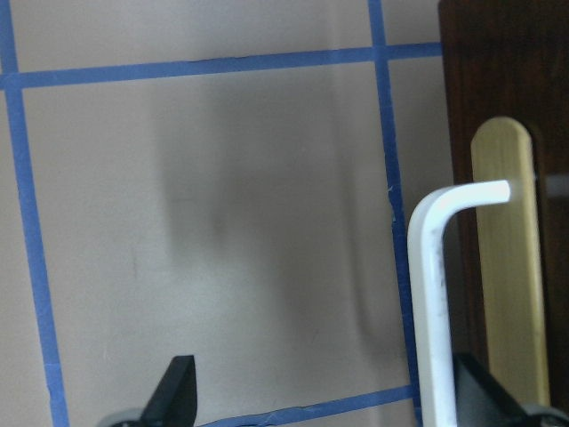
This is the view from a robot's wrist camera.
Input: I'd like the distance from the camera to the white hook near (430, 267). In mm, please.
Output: The white hook near (430, 267) appears at a camera distance of 164 millimetres.
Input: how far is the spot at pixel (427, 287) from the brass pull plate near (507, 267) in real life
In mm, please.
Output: The Euclidean distance from the brass pull plate near (507, 267) to the spot at pixel (427, 287) measures 38 millimetres.
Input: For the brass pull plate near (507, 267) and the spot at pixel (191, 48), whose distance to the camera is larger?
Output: Comparing how far the brass pull plate near (507, 267) and the spot at pixel (191, 48) are from the camera, the farther is the spot at pixel (191, 48).
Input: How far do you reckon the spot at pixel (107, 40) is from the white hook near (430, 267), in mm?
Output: The spot at pixel (107, 40) and the white hook near (430, 267) sit about 240 millimetres from each other.
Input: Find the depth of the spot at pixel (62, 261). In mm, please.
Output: From the viewpoint of this photo, the spot at pixel (62, 261) is 265 millimetres away.
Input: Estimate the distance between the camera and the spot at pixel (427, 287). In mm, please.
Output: The camera's distance to the spot at pixel (427, 287) comes out to 164 millimetres.
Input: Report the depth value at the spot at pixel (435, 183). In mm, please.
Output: The distance between the lens and the spot at pixel (435, 183) is 297 millimetres.
